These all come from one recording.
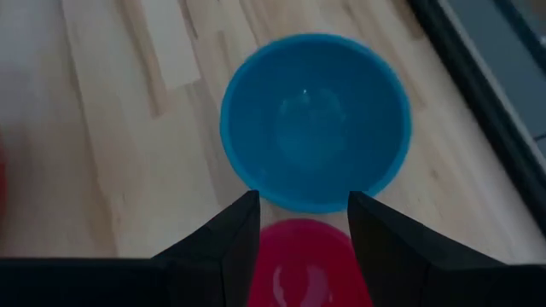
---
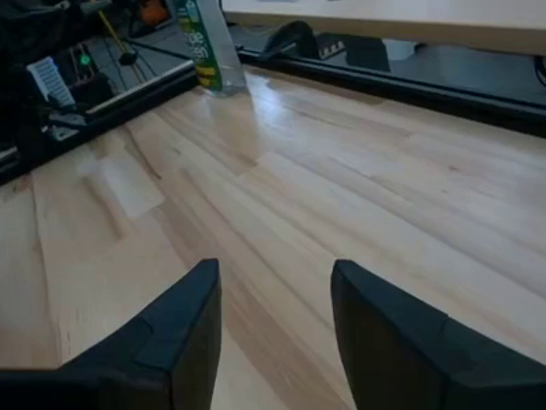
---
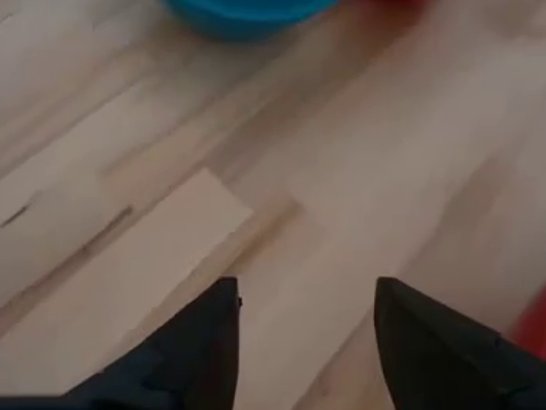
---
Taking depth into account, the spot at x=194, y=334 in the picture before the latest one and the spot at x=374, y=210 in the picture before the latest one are 10.7 in apart.
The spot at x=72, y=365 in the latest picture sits 9.6 in from the camera.
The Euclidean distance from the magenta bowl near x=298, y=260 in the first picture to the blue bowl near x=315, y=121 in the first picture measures 5.3 in.
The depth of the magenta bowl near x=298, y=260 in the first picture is 9.8 in.
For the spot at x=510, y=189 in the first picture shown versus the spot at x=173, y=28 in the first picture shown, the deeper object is the spot at x=173, y=28 in the first picture shown.
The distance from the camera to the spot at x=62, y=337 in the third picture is 9.7 in.
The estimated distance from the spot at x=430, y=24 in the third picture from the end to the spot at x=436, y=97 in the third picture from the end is 3.3 in.
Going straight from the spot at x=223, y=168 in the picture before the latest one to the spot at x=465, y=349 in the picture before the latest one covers 15.4 in.
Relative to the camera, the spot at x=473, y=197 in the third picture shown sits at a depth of 13.4 in.
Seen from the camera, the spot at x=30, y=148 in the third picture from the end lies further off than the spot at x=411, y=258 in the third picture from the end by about 9.3 in.
